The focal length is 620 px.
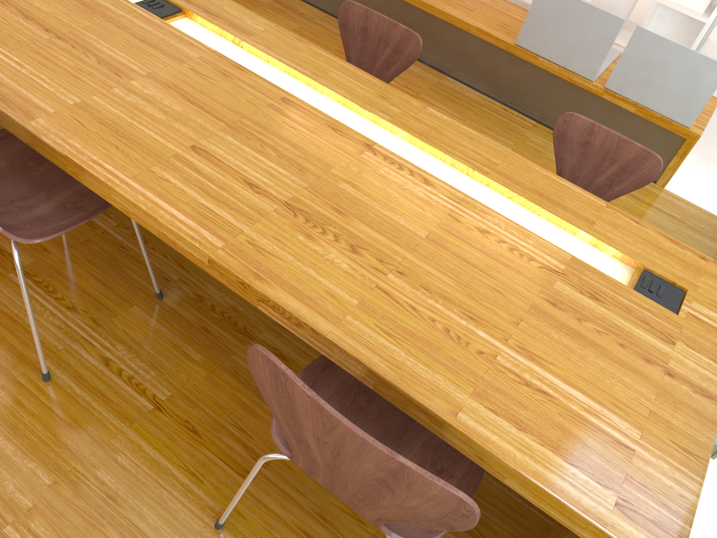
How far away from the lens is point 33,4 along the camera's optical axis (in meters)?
1.52

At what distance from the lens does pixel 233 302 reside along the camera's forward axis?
179 cm

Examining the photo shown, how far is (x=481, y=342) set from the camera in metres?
1.06

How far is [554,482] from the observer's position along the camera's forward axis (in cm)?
91

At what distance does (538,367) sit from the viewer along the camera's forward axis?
1051mm

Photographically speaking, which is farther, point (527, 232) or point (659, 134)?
point (659, 134)

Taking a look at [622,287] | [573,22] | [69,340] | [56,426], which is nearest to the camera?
[622,287]

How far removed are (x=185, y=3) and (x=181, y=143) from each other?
63 cm

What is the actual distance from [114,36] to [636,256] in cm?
130

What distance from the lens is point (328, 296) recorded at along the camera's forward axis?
1067mm

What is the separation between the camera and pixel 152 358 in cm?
161

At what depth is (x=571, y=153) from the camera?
224 centimetres

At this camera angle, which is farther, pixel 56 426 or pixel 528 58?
pixel 528 58

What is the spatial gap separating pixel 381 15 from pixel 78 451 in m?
1.86

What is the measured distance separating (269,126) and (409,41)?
122 centimetres

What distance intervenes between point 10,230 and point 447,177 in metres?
0.95

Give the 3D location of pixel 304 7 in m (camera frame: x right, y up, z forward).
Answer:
(-0.34, 1.64, 3.88)

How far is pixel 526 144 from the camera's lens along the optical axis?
10.8ft

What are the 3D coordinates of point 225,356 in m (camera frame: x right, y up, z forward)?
(-0.36, -0.23, 1.66)

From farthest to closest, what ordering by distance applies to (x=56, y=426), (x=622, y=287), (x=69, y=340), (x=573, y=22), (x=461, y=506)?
(x=573, y=22)
(x=69, y=340)
(x=56, y=426)
(x=622, y=287)
(x=461, y=506)

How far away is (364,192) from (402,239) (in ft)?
0.47

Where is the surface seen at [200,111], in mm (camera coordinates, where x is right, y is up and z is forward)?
(-346, 346, 1361)
